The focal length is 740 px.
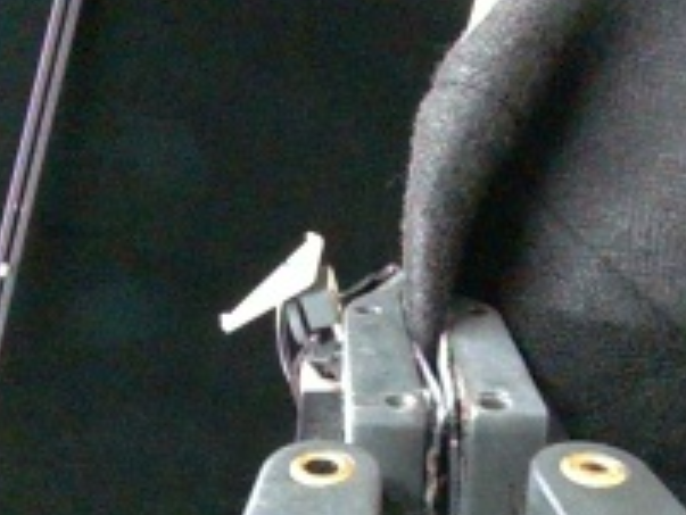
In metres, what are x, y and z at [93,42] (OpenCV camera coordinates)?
(-0.397, -0.341, 1.207)

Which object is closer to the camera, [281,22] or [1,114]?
[1,114]

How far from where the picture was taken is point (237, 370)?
134.4 cm

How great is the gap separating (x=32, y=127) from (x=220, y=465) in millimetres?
667

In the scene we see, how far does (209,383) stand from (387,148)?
0.538 meters

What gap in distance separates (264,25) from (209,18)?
3.63 inches

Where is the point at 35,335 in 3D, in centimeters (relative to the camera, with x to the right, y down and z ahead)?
(-51.0, 13.2, 123.0)

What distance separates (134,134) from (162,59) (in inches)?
5.16

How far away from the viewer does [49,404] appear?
1250 millimetres

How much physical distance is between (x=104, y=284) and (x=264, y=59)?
47.1 centimetres

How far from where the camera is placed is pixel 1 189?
1.180 meters

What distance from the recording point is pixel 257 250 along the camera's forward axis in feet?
4.362

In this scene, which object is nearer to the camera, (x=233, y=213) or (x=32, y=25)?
(x=32, y=25)

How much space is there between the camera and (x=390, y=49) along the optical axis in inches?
53.58

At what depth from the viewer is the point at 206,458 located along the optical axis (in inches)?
53.11

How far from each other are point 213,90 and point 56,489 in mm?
742

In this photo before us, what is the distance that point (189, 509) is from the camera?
135.3cm

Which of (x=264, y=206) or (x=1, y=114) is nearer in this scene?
(x=1, y=114)

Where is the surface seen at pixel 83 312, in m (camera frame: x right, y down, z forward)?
(-0.437, 0.093, 1.250)

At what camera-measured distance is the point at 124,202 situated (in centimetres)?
125.1

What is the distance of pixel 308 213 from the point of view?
1350mm
